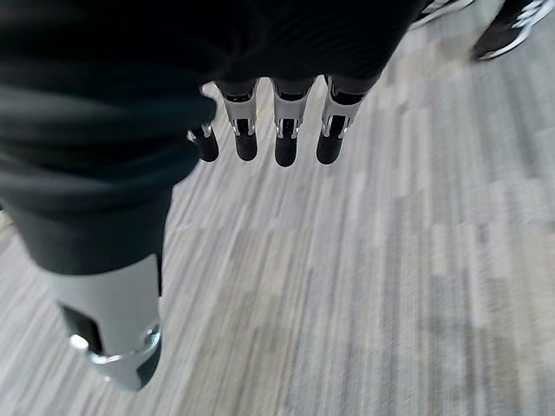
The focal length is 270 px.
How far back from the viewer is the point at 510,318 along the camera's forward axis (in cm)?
50.1

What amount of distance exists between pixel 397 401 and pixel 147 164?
2.185 feet

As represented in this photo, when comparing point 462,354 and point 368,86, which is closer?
point 368,86

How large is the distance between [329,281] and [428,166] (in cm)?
39.7

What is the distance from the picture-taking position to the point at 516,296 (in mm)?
511

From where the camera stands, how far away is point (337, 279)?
703 mm

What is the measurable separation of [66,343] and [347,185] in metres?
1.33

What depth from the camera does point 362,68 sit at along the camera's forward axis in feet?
0.25

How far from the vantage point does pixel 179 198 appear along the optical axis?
128.6 cm

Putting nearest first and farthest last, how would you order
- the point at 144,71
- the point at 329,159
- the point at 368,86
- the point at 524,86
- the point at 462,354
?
the point at 144,71 < the point at 368,86 < the point at 329,159 < the point at 462,354 < the point at 524,86

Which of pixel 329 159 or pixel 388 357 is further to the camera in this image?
pixel 388 357

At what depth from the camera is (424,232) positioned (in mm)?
647

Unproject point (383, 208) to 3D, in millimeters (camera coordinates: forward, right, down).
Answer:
(729, 320, -30)

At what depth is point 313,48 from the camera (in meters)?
0.07

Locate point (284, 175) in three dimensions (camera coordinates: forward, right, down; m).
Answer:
(0.985, 0.078, -0.159)

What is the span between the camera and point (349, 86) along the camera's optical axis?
0.09m

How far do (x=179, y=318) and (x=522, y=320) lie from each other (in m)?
0.89

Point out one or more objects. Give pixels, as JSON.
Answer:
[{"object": "shoe", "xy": [507, 29]}]
